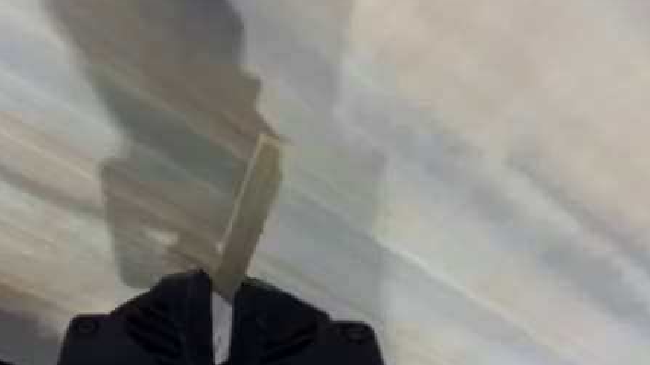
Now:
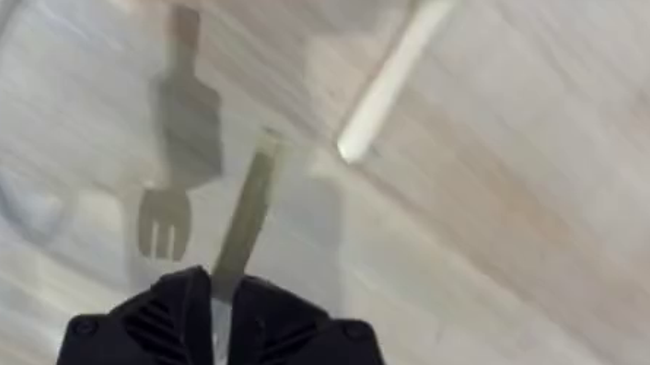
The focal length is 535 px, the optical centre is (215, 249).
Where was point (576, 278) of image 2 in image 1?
out of view
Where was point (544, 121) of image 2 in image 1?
out of view
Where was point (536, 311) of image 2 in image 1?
out of view
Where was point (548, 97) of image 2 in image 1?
out of view
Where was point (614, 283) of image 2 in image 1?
out of view
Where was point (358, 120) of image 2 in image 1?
out of view
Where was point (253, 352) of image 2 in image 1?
on the gripper
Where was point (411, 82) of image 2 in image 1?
out of view
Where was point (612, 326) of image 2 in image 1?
out of view
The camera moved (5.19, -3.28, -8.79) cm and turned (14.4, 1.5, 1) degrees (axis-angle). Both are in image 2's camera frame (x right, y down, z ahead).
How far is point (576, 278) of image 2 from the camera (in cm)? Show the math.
Match in image 1: out of view, so can't triangulate
Depth: about 29.9 cm
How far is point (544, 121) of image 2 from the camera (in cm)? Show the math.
Match in image 1: out of view, so can't triangulate
Depth: about 25.6 cm
